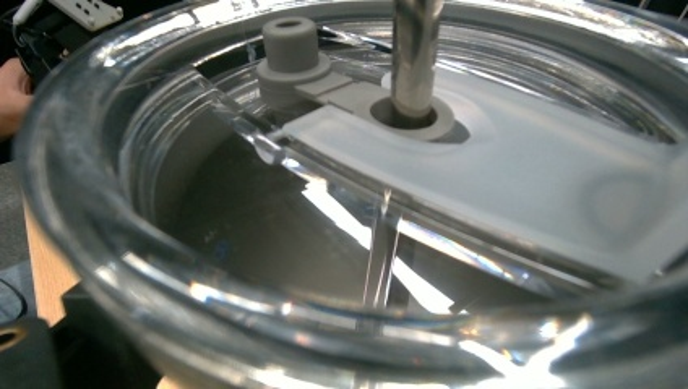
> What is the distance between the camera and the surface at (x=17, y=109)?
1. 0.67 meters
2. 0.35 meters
2
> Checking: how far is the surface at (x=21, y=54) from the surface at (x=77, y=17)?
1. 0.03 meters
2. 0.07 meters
2
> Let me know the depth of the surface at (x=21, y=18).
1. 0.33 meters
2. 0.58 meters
1
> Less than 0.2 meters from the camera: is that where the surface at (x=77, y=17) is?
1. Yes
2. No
2
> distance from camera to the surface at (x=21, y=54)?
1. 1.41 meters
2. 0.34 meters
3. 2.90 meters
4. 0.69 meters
2
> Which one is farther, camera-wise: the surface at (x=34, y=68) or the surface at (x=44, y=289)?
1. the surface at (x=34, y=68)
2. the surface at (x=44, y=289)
1
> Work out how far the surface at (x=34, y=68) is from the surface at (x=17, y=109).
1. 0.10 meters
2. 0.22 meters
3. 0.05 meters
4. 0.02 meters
3
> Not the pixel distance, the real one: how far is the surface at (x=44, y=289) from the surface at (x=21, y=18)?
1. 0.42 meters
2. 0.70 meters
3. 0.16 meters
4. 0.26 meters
4
